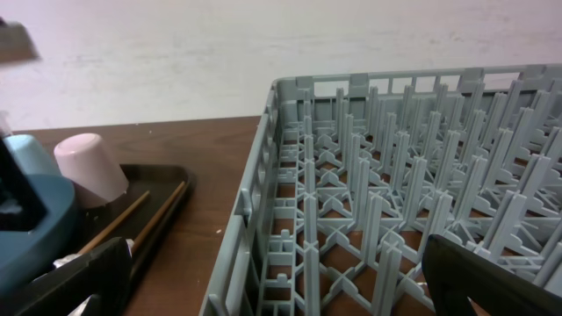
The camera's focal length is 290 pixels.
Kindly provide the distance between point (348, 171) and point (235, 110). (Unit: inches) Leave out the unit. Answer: 12.8
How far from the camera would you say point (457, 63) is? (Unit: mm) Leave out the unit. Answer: 548
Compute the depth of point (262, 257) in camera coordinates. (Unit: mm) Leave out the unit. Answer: 268
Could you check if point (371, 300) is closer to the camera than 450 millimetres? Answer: yes
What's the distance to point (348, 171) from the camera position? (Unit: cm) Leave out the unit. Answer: 38.4
